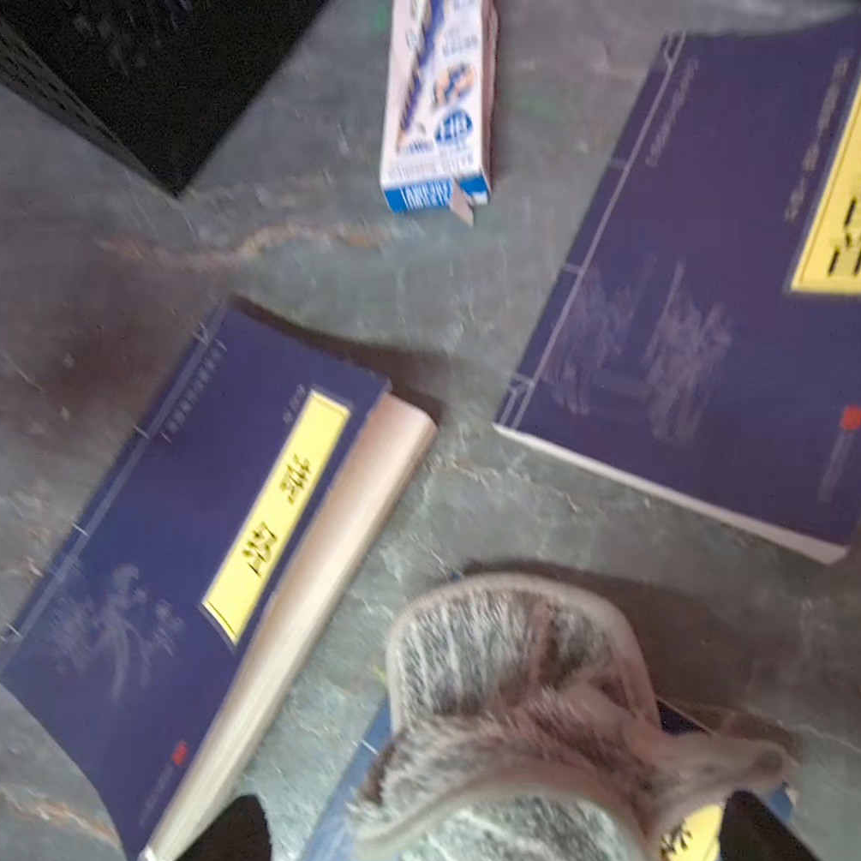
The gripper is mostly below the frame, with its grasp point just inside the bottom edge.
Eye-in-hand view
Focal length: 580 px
The cloth at 524,803 sits 6.0 centimetres from the gripper's fingertips.
